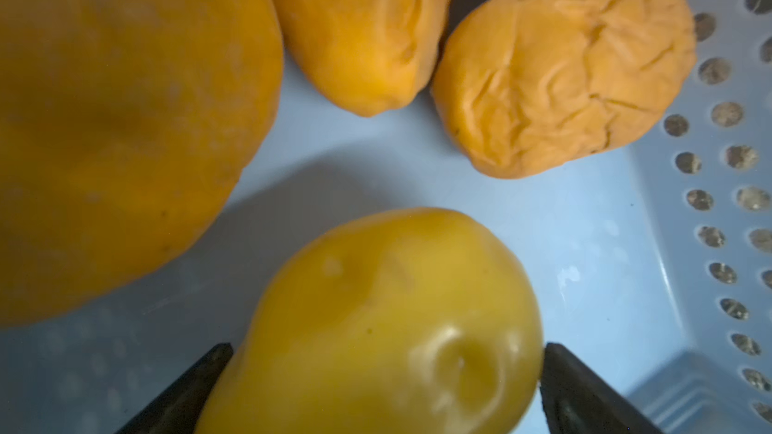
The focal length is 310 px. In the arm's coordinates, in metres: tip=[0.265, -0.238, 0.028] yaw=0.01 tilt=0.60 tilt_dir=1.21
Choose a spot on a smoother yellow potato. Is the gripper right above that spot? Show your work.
Smoother yellow potato: at (381, 317)
Spot straight below the gripper: (388, 361)
Gap right in the picture ≈ -0.011 m
Gap up in the picture ≈ 0.023 m
Picture right, in the arm's axes = (cos(yaw), sin(yaw)) = (cos(0.01), sin(0.01)) = (1.000, 0.010)
Picture up, in the arm's axes = (-sin(yaw), cos(yaw)) = (-0.010, 1.000)
Move = gap right × picture right + gap up × picture up = -0.011 × (1.000, 0.010) + 0.023 × (-0.010, 1.000) = (-0.011, 0.023) m
Goal = tip + move = (0.265, -0.238) + (-0.011, 0.023) = (0.254, -0.215) m
Length of the move = √((-0.011)² + 0.023²) = 0.025 m
Lined up (within 0.02 m)? 0.025 ≥ 0.02, so no
